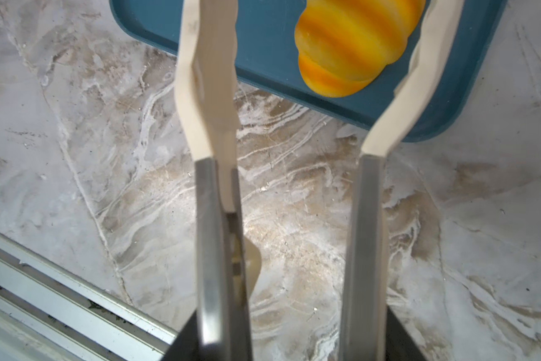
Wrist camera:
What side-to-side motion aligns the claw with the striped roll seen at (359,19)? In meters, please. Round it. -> Right 0.03 m.
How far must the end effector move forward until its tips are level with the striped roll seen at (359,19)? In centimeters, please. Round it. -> Approximately 10 cm.
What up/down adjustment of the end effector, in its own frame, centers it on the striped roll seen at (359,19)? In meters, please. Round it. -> Up 0.07 m.
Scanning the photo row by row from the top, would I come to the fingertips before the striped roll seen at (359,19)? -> No.
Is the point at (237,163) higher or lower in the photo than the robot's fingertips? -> Higher.
